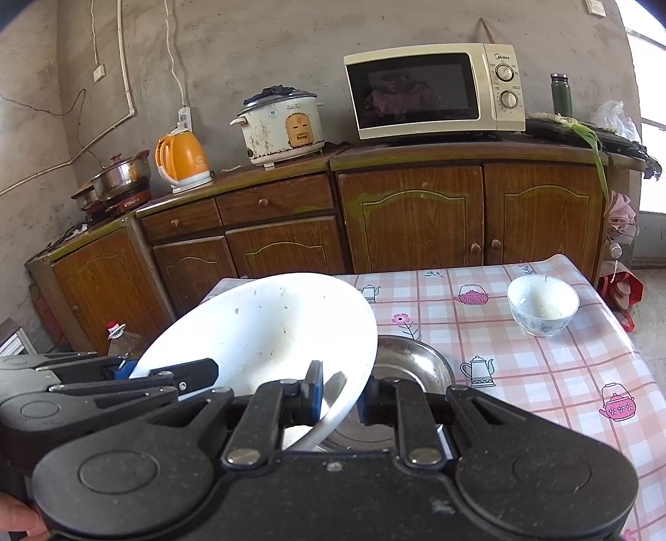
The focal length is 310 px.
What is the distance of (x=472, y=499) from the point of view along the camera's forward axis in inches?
1.63

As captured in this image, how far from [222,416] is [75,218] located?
237.1 cm

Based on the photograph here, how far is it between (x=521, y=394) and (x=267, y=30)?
1.462 m

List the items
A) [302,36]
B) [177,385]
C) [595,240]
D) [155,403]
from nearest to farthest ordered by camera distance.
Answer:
[155,403] < [177,385] < [595,240] < [302,36]

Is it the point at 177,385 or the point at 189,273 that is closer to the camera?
the point at 177,385

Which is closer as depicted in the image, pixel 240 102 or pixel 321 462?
pixel 321 462

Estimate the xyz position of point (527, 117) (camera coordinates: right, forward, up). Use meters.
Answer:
(0.628, 0.747, 0.567)

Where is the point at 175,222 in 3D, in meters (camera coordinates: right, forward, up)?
(-0.546, 0.952, 0.241)

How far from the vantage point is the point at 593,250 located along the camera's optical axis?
2.130ft

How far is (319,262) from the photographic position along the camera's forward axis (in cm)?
91.3

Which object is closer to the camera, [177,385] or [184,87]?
[177,385]

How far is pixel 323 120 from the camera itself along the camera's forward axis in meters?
1.115

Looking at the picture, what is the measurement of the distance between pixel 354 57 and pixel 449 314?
67.5 cm

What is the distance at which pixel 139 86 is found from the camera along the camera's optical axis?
44.94 inches

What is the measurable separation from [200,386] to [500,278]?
598 millimetres

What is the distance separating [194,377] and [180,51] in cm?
161.9

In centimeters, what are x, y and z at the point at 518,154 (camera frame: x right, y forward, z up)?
(44.4, 59.8, 33.2)

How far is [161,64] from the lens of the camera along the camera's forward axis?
41.78 inches

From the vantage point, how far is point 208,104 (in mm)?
1158

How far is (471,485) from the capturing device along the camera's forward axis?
45mm

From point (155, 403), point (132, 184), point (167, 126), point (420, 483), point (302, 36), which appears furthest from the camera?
point (167, 126)

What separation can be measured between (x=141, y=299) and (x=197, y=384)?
1.141 metres

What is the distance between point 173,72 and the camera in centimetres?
108.4
